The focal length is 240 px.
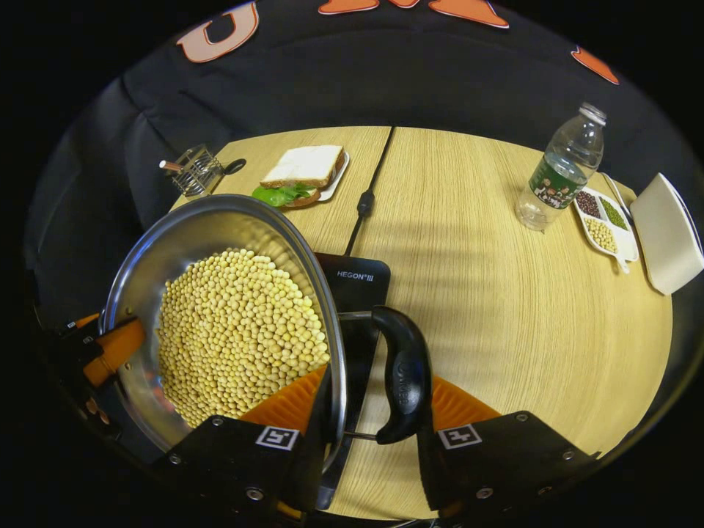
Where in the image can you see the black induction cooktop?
(357,282)

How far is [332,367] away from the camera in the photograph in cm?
10.5

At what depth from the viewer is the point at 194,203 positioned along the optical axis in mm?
175

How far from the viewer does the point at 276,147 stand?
0.394 meters

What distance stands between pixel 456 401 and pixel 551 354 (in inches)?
6.87

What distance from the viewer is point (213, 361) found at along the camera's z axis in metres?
0.171

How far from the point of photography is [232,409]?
145mm

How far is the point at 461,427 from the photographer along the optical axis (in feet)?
0.200

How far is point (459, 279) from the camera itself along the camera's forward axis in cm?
22.3

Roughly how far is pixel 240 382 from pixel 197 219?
168 mm

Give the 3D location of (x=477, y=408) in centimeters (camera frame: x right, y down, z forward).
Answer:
(5.8, 7.7, 7.9)

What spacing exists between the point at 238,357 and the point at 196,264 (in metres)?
0.123

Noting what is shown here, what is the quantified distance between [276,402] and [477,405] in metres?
0.099

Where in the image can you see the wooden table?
(496, 323)

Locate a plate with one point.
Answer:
[334,182]

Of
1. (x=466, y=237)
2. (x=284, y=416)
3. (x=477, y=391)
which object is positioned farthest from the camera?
(x=466, y=237)

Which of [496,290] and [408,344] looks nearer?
[408,344]

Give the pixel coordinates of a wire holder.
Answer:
[195, 171]

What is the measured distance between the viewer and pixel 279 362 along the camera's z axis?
0.537 feet

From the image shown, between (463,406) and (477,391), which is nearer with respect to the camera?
(463,406)

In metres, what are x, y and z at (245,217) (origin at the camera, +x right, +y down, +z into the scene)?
(-0.087, -0.043, 0.173)

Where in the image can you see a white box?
(666, 232)

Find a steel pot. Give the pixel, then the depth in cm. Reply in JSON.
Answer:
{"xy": [188, 227], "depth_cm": 18.6}
